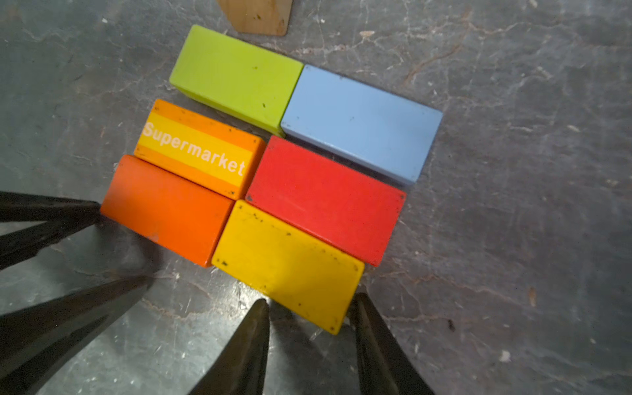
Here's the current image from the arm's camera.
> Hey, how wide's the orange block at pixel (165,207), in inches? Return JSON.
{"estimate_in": 1.2}
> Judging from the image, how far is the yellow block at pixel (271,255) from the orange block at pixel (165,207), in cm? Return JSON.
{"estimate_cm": 5.3}
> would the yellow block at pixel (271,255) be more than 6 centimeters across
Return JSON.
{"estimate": false}
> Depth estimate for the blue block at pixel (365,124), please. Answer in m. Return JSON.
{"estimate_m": 0.090}
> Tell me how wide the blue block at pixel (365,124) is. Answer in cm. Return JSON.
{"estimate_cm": 2.9}
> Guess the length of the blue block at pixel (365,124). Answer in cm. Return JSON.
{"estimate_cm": 6.0}
